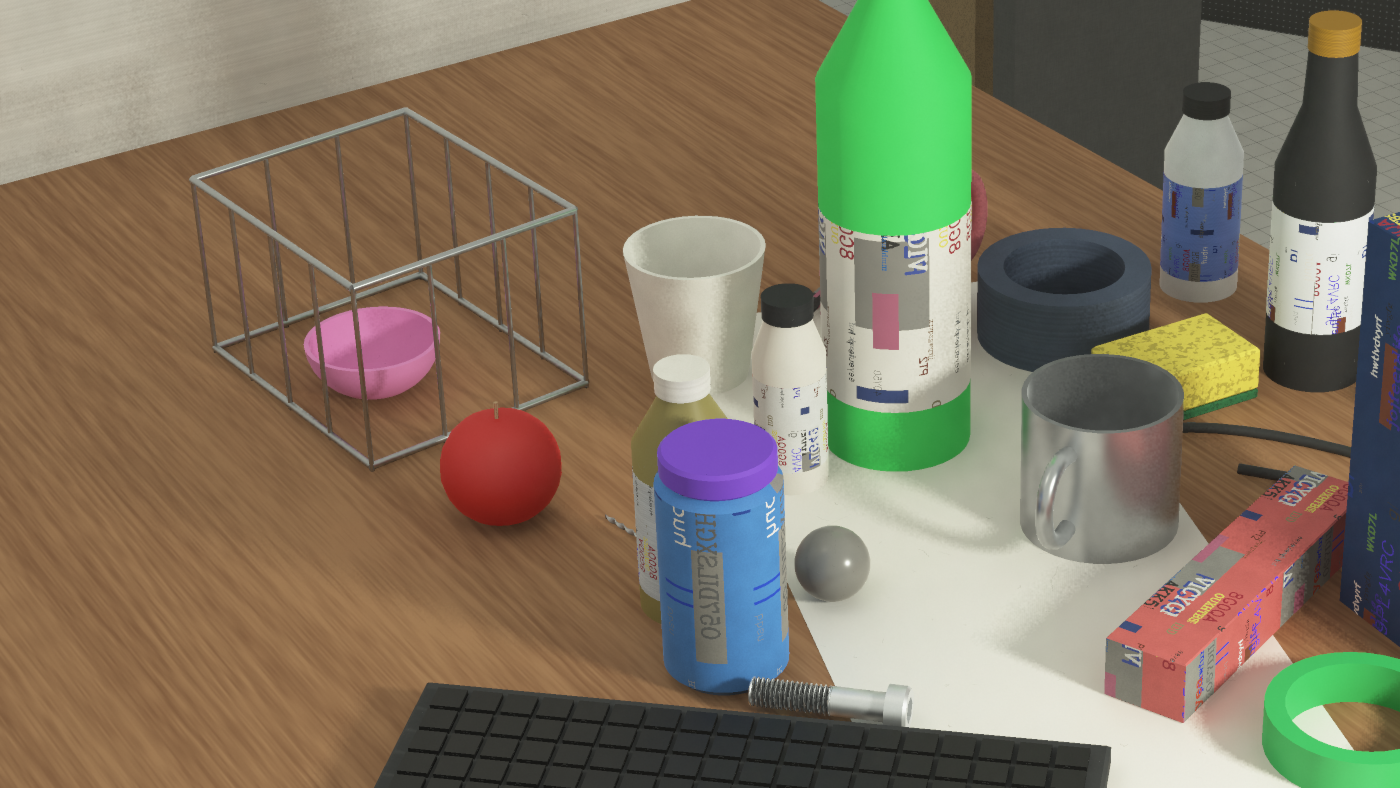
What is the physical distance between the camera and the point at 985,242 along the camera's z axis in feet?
6.66

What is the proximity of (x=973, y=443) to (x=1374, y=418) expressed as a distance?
0.989 feet

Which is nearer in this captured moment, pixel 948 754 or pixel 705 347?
pixel 948 754

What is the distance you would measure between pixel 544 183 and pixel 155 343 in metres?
0.33

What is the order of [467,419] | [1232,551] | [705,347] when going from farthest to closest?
[705,347]
[467,419]
[1232,551]

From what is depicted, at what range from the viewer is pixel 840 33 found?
168.6 cm

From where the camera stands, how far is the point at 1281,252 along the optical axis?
5.926 feet

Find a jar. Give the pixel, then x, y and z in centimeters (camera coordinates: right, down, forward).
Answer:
(721, 555), at (1.1, 8.2, 153.4)

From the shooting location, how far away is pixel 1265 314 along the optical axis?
192.6cm

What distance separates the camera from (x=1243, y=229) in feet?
12.12

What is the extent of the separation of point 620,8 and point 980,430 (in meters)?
0.71

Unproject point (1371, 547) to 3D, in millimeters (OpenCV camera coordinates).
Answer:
(355, 81, 1596)

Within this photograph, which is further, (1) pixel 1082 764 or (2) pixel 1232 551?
(2) pixel 1232 551

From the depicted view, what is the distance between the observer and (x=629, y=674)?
5.266ft

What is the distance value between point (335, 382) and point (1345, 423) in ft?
2.01

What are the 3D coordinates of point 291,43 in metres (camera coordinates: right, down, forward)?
(-0.305, -0.262, 2.253)

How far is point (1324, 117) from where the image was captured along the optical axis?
1.76 m

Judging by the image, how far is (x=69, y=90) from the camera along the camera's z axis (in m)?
2.17
